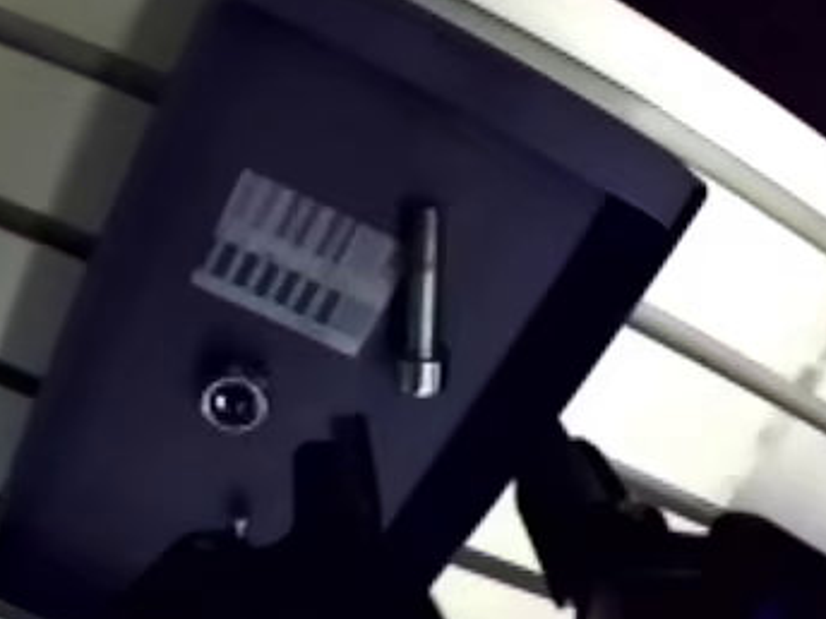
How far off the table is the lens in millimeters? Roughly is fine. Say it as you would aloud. two hundred thirty-two millimetres
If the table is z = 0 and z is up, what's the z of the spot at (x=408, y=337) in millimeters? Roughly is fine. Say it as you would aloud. seventeen millimetres
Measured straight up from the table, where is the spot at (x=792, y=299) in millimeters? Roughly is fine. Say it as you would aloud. zero millimetres
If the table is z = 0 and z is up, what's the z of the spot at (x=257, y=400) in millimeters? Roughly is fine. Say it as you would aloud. fifteen millimetres
